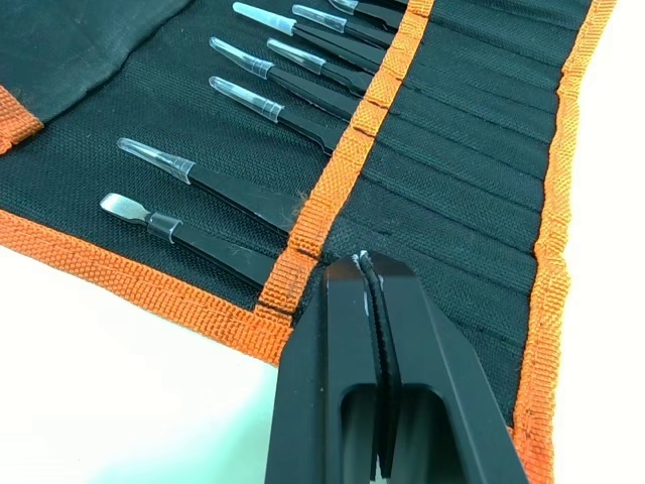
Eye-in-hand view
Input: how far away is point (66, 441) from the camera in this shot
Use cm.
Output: 8.5 centimetres
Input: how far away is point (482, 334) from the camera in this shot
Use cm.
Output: 10.0 centimetres
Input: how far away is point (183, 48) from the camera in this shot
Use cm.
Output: 13.5 centimetres
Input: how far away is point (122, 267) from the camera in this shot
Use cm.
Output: 9.8 centimetres
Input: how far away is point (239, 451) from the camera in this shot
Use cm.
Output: 8.7 centimetres
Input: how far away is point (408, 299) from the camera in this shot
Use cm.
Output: 7.2 centimetres
